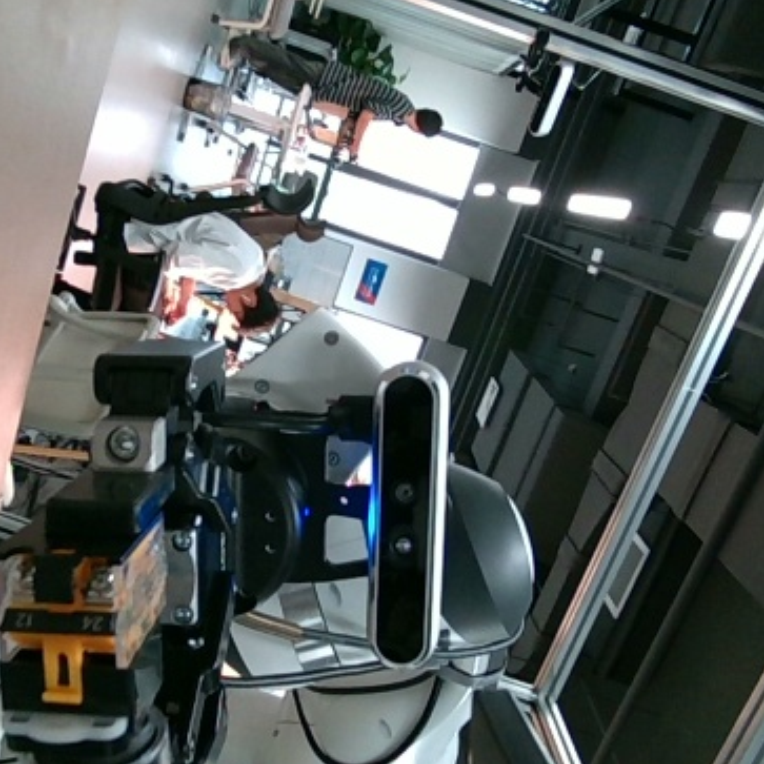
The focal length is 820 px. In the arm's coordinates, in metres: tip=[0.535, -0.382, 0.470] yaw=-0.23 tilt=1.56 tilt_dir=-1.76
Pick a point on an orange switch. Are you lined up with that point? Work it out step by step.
Orange switch: at (83, 600)
Where the gripper would land if lowered vertically: left of the picture
Offset right in the picture ≈ 0.007 m
Offset up in the picture ≈ -0.015 m
Picture right, in the arm's axes = (cos(yaw), sin(yaw)) = (cos(-0.23), sin(-0.23)) = (0.974, -0.228)
Picture up, in the arm's axes = (-sin(yaw), cos(yaw)) = (0.228, 0.974)
Move = offset right · picture right + offset up · picture up = 0.007 · (0.974, -0.228) + (-0.015) · (0.228, 0.974) = (0.003, -0.016) m
Goal = tip + move = (0.535, -0.382) + (0.003, -0.016) = (0.538, -0.398) m
Distance to move = √(0.003² + (-0.016)²) = 0.016 m
Lined up (within 0.02 m)? 0.016 < 0.02, so yes
